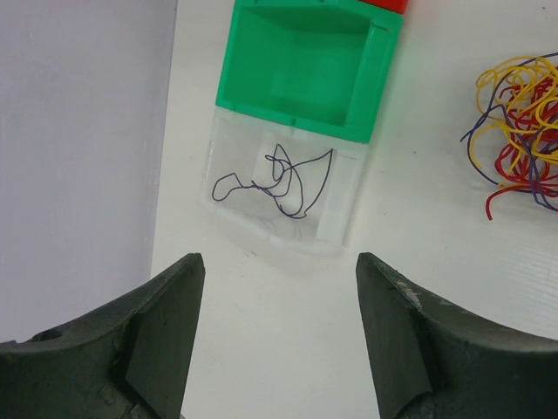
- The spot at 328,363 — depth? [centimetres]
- 44.5 centimetres
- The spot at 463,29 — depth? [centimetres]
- 33.4 centimetres
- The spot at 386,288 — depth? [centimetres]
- 10.3 centimetres
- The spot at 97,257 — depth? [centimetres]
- 64.6 centimetres
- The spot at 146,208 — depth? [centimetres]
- 69.1 centimetres
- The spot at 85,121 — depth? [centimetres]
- 58.4 centimetres
